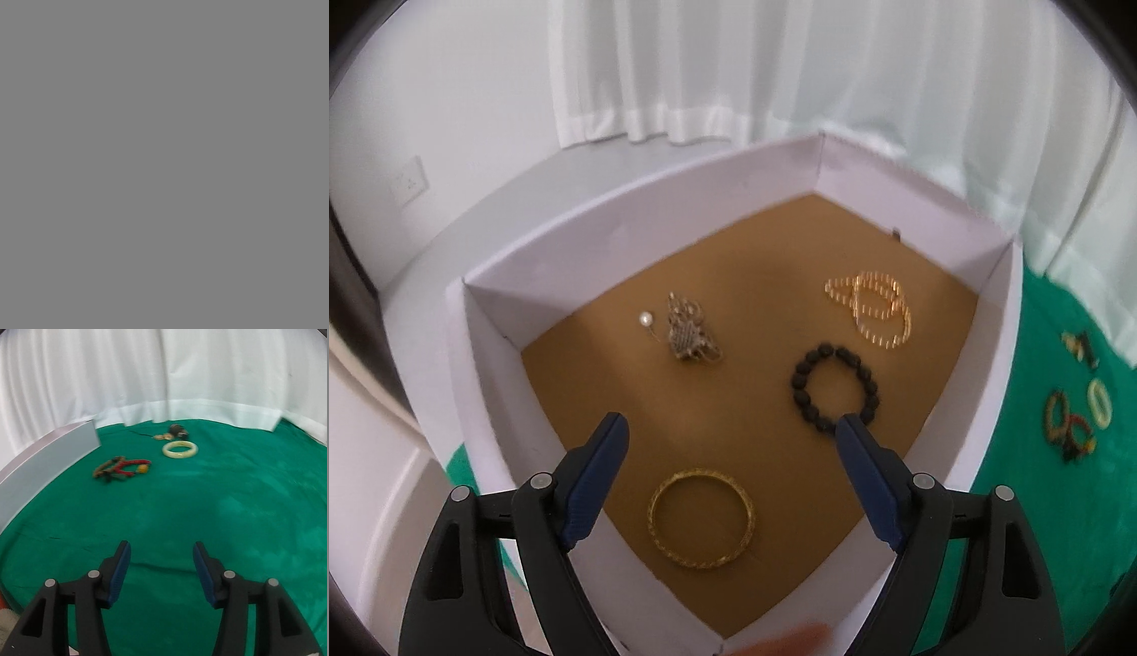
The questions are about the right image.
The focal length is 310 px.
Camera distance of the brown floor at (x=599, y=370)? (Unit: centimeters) 23.0 centimeters from the camera.
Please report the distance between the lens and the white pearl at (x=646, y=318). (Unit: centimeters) The white pearl at (x=646, y=318) sits about 25.9 centimeters away.
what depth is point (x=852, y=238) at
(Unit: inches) Approximately 13.6 inches.
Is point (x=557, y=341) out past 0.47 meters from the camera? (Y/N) N
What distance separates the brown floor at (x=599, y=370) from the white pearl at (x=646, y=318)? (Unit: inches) About 2.4 inches, straight-line.
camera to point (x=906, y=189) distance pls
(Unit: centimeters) 30.7 centimeters or so.
